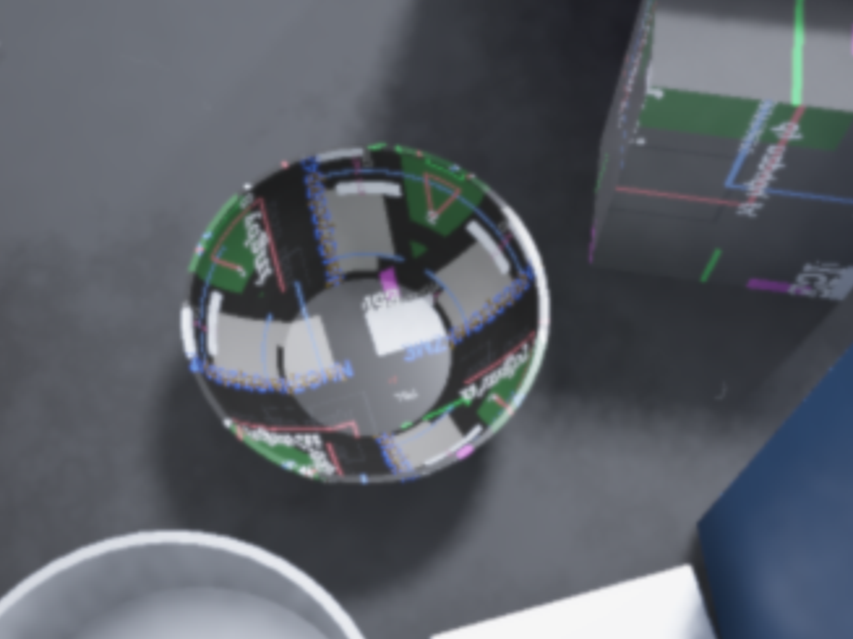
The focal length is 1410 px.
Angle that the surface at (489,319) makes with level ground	54°
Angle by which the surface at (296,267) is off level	51°
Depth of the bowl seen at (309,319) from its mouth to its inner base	3.7 centimeters
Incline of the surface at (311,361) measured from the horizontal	0°
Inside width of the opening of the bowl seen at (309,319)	8.6 centimeters
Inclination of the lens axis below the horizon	69°
